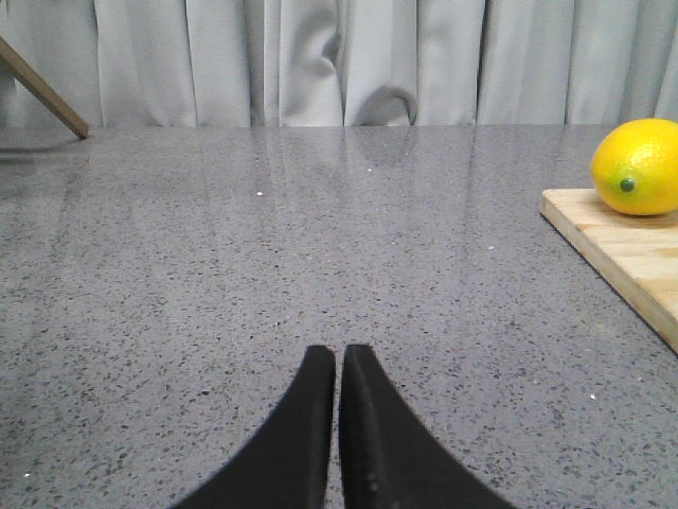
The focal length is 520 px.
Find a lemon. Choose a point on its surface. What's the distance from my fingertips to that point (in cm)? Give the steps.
Where the fingertips would meet: pixel (338, 381), depth ≈ 11.6 cm
Lemon: pixel (637, 167), depth ≈ 33.2 cm
Forward = object depth − fingertip depth = 33.2 − 11.6 = 21.6 cm
Right of the fingertips ≈ 18.8 cm
Down from the fingertips ≈ -7.5 cm
Total distance = √(forward² + right² + down²) = √(21.6² + 18.8² + (-7.5)²) = 29.6 cm
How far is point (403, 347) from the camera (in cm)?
26.1
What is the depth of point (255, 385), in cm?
23.6
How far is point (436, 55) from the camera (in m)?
0.694
